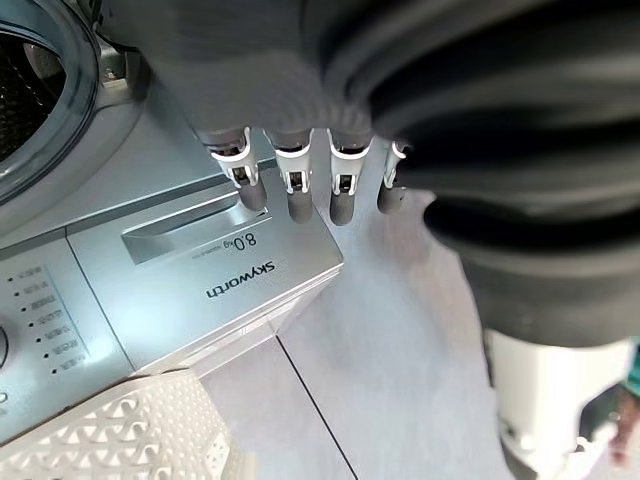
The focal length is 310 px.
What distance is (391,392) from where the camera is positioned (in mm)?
824

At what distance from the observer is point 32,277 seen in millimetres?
240

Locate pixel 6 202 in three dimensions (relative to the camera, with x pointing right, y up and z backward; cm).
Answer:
(-25.7, 4.8, -24.9)

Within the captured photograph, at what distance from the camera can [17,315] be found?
230 mm

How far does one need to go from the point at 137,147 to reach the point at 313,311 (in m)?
0.594

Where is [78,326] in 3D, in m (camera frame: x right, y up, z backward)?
(-0.189, -0.050, -0.239)

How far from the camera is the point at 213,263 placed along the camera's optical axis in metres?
0.277

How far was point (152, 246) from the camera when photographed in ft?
0.879

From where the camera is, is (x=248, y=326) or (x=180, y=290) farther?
(x=248, y=326)

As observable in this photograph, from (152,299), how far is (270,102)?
0.228m

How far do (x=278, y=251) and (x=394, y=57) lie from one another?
0.819 ft

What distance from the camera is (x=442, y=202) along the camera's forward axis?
6.8cm

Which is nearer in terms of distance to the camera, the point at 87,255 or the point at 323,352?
the point at 87,255

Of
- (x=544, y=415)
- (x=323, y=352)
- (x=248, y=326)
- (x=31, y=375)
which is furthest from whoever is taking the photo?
(x=323, y=352)

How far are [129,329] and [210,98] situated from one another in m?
0.226

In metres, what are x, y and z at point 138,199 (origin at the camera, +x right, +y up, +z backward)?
(-0.164, 0.054, -0.274)

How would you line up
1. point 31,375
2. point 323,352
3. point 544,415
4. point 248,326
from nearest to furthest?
point 544,415 → point 31,375 → point 248,326 → point 323,352

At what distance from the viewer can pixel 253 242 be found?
29.1cm

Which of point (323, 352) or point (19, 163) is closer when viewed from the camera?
point (19, 163)

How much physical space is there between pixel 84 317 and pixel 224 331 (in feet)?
0.345

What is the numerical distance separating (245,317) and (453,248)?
24.4 centimetres

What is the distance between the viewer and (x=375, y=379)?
2.699 ft

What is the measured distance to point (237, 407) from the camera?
28.76 inches
